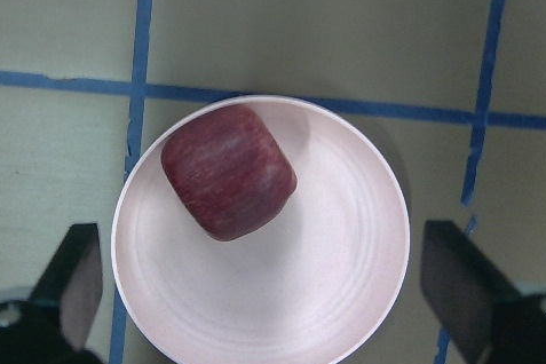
- TCP correction for the plate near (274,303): right 2.2 cm; down 14.8 cm
- the plate ahead of fingertips along the approach axis: 19.8 cm
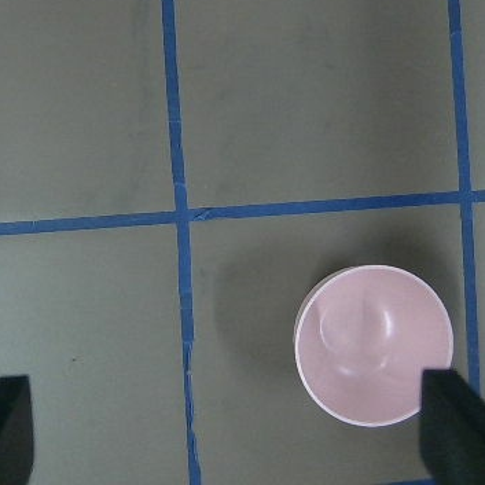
- the bowl near (371,327) ahead of fingertips along the approach axis: 35.1 cm
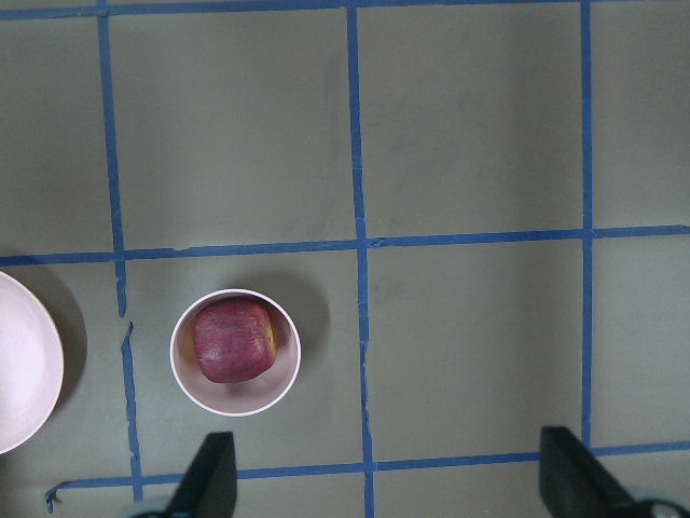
- the bowl near (245,398) ahead of fingertips along the approach axis: 31.3 cm
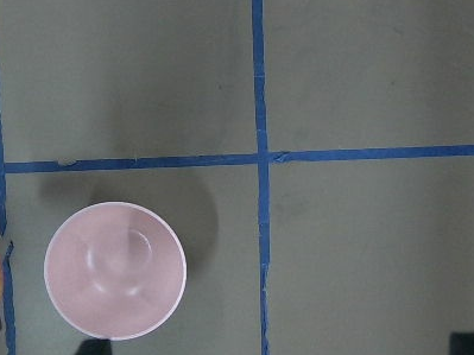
- the bowl near (113,261) ahead of fingertips along the approach axis: 35.0 cm
